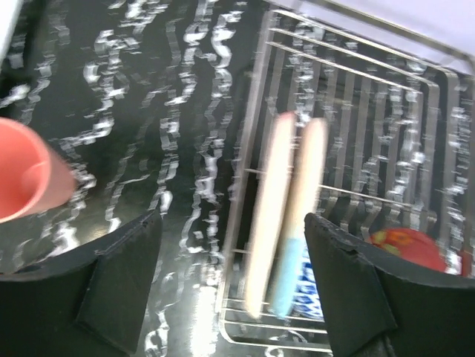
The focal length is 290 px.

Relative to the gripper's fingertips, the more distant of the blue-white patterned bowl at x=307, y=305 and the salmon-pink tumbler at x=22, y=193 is the salmon-pink tumbler.
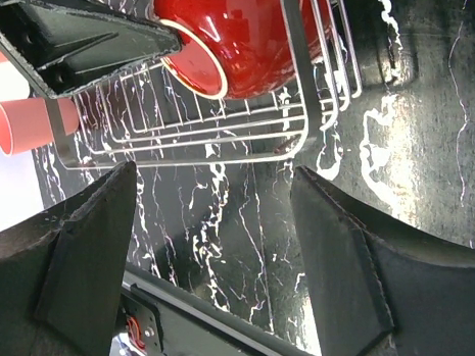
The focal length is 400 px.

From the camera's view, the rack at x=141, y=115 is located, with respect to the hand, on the left.
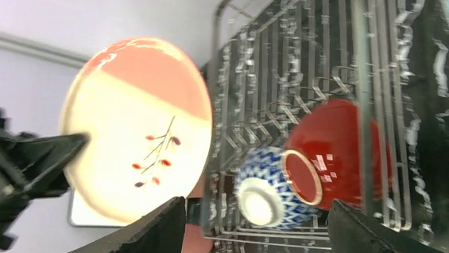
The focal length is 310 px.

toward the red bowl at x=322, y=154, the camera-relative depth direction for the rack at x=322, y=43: closer
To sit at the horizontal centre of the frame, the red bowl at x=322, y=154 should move left.
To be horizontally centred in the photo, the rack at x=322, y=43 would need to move left.
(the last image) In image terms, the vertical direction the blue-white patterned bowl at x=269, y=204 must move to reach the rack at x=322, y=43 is up.
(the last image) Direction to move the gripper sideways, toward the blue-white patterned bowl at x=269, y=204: right.
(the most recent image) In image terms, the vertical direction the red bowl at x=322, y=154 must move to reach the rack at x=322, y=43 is up.
